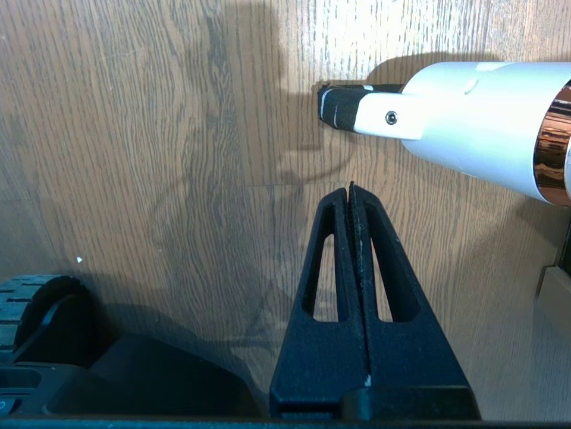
Prompt: How far off is the surface at 71,381 from whoever took this picture?
Response: 332 millimeters

Prompt: Using depth, how far is the surface at 71,381 from the surface at 401,172?
Response: 366 millimeters

Prompt: quick check: the surface at 401,172 or the surface at 517,411 closer to cam?
Response: the surface at 401,172

